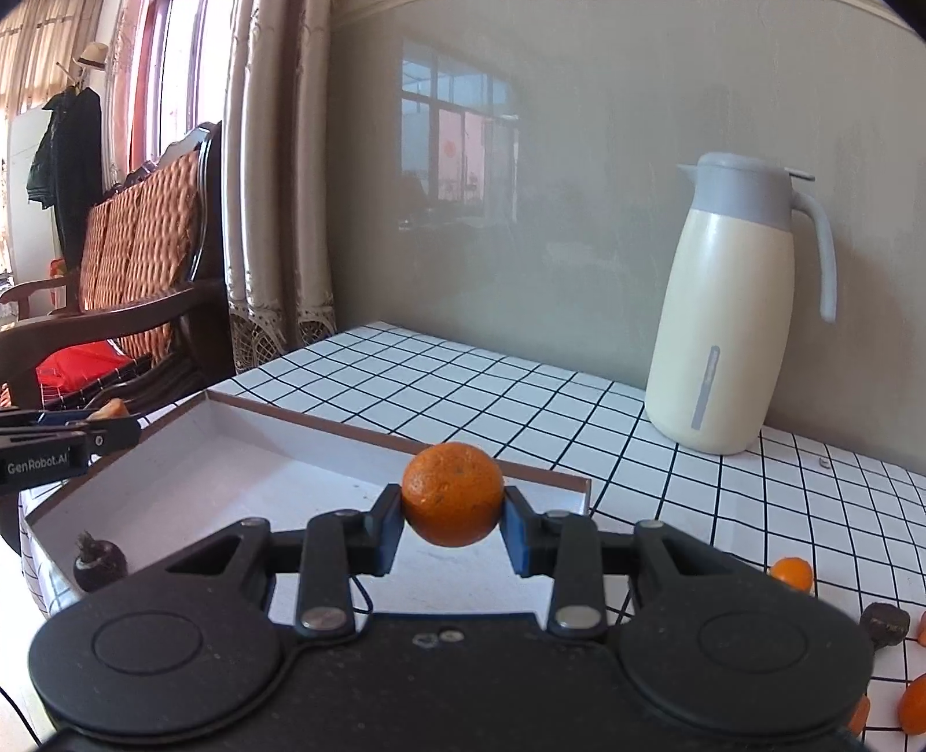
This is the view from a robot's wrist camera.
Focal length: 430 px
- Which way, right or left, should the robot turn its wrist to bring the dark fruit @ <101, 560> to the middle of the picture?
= left
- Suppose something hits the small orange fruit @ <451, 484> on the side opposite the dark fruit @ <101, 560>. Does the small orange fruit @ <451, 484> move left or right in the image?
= left
